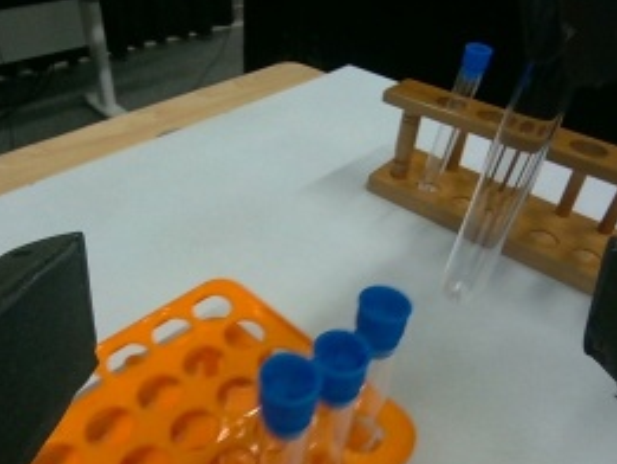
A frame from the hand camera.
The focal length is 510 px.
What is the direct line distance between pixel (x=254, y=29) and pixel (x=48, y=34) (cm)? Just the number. 67.7
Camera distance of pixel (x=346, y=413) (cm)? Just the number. 15.1
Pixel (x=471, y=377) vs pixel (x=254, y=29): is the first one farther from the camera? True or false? False
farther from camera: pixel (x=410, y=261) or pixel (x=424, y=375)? pixel (x=410, y=261)
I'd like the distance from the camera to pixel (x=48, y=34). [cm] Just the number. 160.7
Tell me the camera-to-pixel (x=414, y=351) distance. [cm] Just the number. 29.2
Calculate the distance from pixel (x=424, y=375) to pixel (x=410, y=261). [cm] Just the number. 9.4
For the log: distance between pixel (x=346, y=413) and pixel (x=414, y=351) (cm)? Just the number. 15.1
